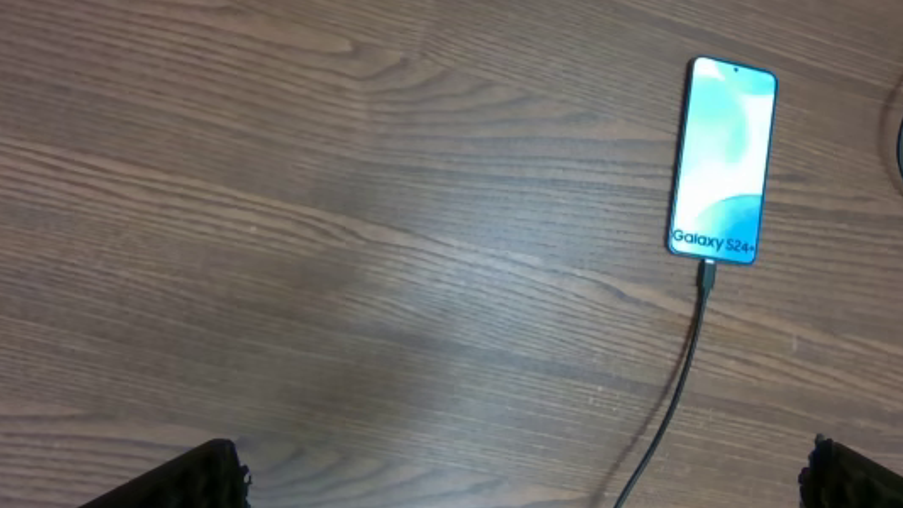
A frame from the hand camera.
How much length does the phone have?
About 15.6 centimetres.

Where along the depth axis is the phone, counting from the camera?
About 43.1 centimetres.

